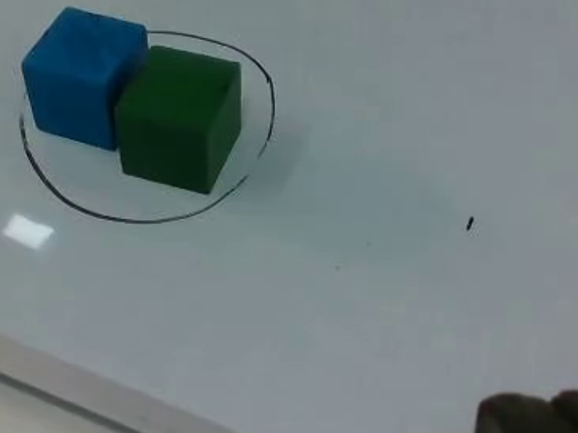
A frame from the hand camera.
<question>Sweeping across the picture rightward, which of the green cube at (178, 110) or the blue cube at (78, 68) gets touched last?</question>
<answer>The green cube</answer>
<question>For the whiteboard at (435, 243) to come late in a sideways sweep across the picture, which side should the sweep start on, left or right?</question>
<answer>Left</answer>
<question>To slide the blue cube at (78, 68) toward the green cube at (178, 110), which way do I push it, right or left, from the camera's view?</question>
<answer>Right</answer>
